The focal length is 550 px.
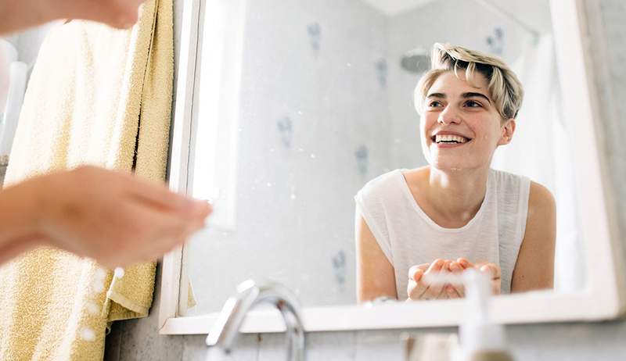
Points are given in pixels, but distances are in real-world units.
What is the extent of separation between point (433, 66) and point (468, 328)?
1.66ft

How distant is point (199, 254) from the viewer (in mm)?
1034

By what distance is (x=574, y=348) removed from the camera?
0.55 meters

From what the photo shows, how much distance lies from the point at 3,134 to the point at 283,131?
92cm

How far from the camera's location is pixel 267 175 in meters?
1.00

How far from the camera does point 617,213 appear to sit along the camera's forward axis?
1.86 ft

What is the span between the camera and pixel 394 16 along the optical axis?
949 mm

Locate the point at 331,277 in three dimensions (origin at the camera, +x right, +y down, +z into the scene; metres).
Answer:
(0.03, 0.15, 0.84)

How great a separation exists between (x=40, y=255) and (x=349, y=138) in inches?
26.9

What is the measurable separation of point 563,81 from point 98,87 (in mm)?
974

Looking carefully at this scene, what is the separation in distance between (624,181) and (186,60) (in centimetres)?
86

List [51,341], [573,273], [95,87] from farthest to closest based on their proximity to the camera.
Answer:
[95,87] > [51,341] > [573,273]

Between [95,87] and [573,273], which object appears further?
[95,87]

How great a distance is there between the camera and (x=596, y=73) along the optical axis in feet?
2.03

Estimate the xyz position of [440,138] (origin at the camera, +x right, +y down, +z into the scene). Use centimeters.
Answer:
(19, -6, 81)

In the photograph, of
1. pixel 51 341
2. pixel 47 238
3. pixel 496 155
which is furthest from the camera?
pixel 51 341

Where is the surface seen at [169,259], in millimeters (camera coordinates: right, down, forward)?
(-271, 148, 1029)

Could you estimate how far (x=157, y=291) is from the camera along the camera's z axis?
1.04 m

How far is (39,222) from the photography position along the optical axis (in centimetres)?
35

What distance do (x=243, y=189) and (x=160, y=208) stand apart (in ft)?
2.11

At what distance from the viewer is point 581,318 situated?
55 cm

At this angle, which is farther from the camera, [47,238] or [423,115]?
[423,115]

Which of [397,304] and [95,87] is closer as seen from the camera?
[397,304]
